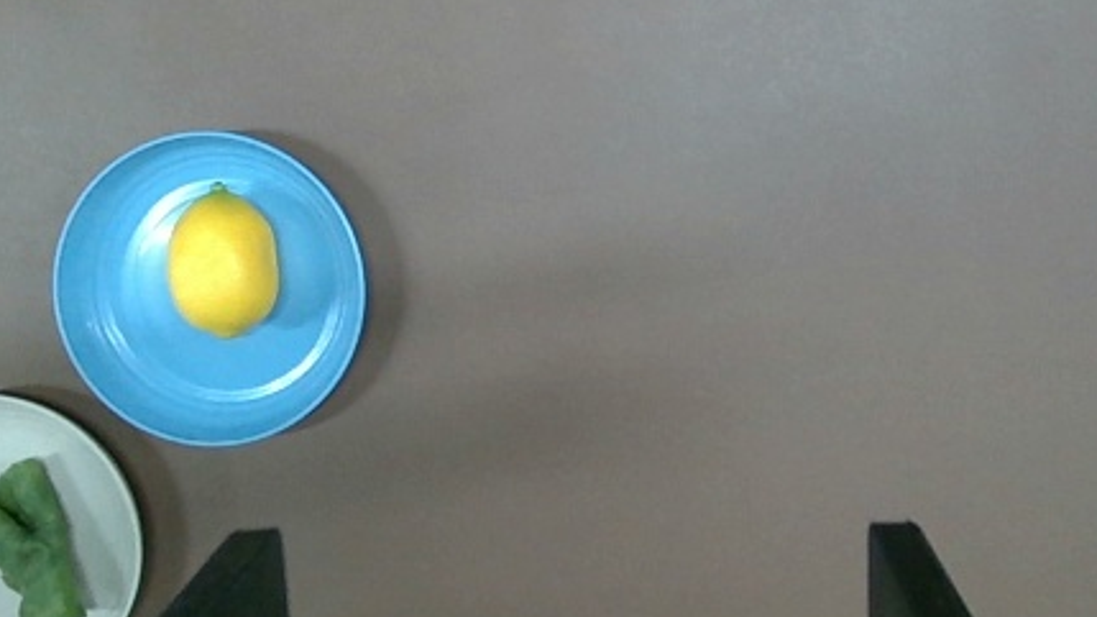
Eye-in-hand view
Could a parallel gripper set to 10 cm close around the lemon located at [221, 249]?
Yes
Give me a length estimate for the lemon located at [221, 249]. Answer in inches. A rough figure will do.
It's about 4 in long.
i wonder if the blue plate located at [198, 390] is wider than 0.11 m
Yes
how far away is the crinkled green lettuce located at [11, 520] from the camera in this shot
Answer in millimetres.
It's about 632 mm away.
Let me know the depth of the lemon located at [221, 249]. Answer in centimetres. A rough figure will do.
Approximately 57 cm.
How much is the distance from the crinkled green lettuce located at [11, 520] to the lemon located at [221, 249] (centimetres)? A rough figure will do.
It's about 25 cm.
